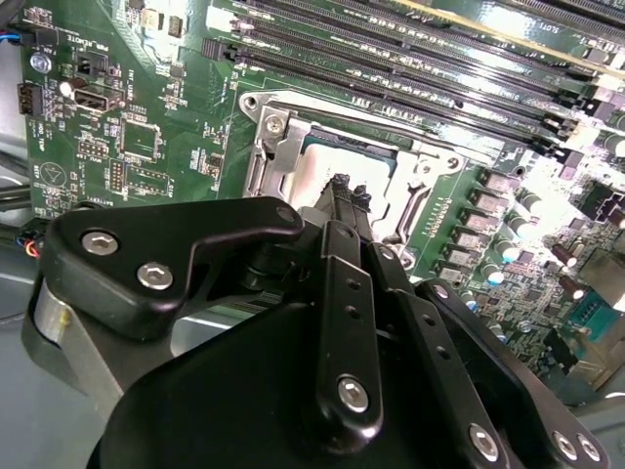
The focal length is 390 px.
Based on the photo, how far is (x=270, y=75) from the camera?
0.160 meters

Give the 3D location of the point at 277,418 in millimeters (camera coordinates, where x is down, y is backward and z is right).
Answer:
(30, -61, -5)

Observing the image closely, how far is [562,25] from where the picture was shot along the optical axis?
0.148 metres

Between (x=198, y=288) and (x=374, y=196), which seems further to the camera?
(x=374, y=196)

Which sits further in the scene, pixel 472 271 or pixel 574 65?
pixel 472 271

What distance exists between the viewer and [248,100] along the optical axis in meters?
0.166

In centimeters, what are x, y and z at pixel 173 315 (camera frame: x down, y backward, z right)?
(1.5, -7.1, -2.5)

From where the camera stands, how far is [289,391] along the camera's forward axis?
2.63 inches

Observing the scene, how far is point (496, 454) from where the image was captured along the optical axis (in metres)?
0.063

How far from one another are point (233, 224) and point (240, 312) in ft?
0.431

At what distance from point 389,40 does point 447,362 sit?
124mm

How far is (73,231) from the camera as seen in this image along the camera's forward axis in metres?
0.072

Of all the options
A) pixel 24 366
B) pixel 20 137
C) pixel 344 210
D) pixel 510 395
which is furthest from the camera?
pixel 20 137

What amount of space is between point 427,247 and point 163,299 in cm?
15.5

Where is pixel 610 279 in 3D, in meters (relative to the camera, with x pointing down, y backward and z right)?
(0.023, -0.184, 0.144)

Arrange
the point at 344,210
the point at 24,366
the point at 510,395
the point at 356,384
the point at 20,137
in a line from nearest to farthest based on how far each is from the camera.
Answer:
the point at 356,384
the point at 510,395
the point at 344,210
the point at 24,366
the point at 20,137

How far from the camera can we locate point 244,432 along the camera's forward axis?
0.057 meters

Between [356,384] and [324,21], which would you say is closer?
[356,384]

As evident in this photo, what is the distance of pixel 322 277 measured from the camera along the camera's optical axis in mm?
92

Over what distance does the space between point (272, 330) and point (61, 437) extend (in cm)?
12.6

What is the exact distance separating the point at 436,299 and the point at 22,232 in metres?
0.187

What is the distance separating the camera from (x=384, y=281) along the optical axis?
0.109m

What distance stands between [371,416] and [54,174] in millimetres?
190
